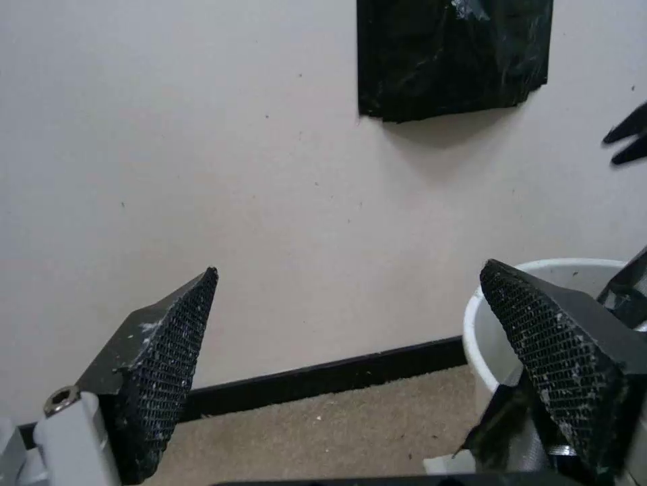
**Question:** I'm trying to figure out if the spot at (617, 30) or the spot at (581, 220) is closer to the camera. Which?
**Answer:** spot at (617, 30)

**Question:** Estimate the distance from the camera to the spot at (240, 408). (Unit: millimeters) Roughly is fine. Digits only.
**Answer:** 669

**Question:** From where the camera stands, is the spot at (110, 382) or the spot at (103, 330) closer?
**Answer:** spot at (110, 382)

**Question:** What's the length of the vector from the spot at (103, 330) to the spot at (555, 127) (millimeters)? Roughly is fine. Digits only.
**Answer:** 868

**Question:** Report the depth value at the spot at (555, 127). (Unit: millimeters) Roughly is fine. Digits only.
**Answer:** 572

